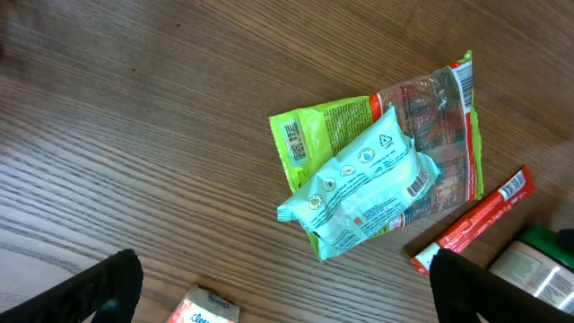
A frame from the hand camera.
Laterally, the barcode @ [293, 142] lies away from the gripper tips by 0.5 cm right.
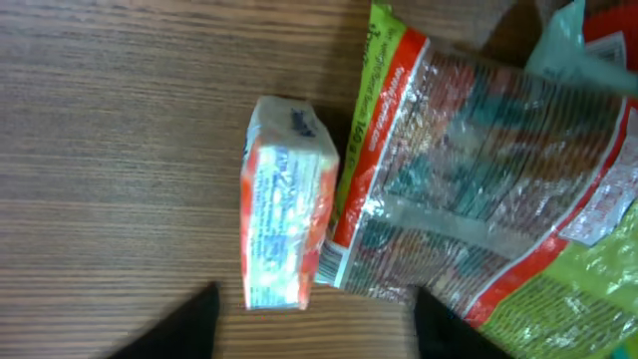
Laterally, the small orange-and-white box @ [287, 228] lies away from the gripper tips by 1.0 cm left.
